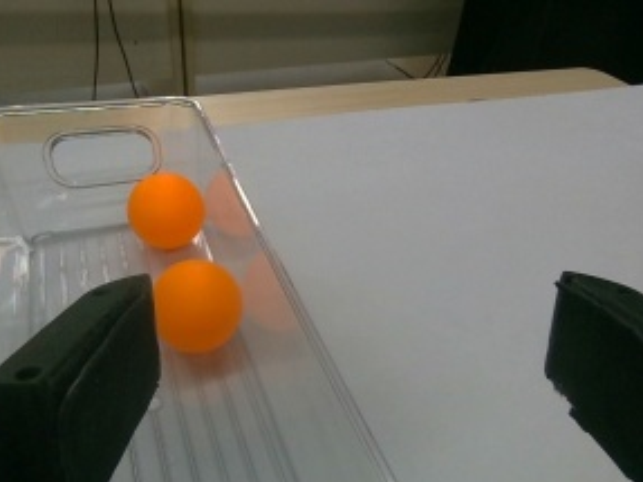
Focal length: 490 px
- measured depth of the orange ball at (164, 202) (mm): 248
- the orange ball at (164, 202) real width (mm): 38
